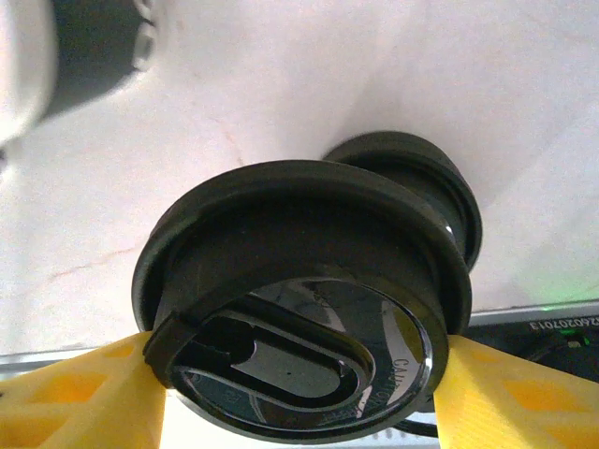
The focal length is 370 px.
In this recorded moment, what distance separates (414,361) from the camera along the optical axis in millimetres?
86

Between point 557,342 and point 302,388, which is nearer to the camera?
point 302,388

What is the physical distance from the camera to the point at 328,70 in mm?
179

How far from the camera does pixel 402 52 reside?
17.2cm

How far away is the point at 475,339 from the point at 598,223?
3.88 inches

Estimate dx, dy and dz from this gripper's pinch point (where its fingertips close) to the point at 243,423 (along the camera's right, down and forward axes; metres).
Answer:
(-0.017, 0.022, 0.009)

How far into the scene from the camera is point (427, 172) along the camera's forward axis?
0.16 meters

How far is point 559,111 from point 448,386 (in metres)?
0.16

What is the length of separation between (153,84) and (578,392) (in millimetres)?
207

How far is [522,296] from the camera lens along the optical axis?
0.22 meters

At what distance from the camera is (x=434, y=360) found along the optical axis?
0.277 feet

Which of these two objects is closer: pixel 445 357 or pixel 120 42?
pixel 445 357

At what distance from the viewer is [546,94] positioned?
0.17m

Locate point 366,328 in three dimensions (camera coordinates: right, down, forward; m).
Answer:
(0.015, 0.023, 0.081)

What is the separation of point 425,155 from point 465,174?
5.0 centimetres

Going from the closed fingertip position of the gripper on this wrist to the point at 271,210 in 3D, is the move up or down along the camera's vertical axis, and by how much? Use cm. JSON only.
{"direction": "up", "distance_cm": 3.7}

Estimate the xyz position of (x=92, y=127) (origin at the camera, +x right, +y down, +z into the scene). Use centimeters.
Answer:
(-11.6, -5.5, 20.6)

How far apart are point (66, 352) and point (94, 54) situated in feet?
0.85

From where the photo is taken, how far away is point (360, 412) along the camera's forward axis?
0.10 meters

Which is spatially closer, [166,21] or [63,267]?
[166,21]

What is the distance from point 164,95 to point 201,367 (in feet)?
0.51

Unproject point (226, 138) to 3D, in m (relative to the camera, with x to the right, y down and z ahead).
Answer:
(-0.039, -0.047, 0.201)

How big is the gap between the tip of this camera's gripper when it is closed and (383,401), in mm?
24

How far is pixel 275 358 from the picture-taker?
85mm

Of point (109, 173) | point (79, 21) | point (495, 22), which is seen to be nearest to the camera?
point (79, 21)

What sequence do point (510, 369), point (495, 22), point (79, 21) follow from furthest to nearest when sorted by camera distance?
point (495, 22) → point (79, 21) → point (510, 369)

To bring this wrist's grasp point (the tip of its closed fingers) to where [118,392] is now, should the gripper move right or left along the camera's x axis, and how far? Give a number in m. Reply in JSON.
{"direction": "left", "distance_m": 0.035}
